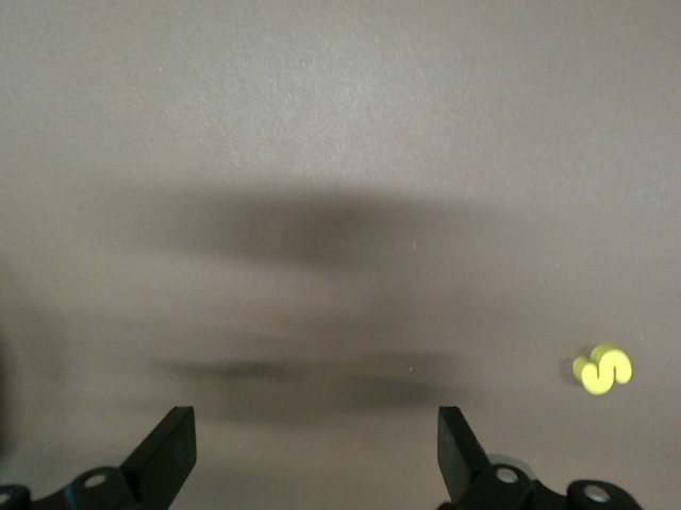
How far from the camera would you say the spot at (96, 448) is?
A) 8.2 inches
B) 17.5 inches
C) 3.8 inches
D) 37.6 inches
A
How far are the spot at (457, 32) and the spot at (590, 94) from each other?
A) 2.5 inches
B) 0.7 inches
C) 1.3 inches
A
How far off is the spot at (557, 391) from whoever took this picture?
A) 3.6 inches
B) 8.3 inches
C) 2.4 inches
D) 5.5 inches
B
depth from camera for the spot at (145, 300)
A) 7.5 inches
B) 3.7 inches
A
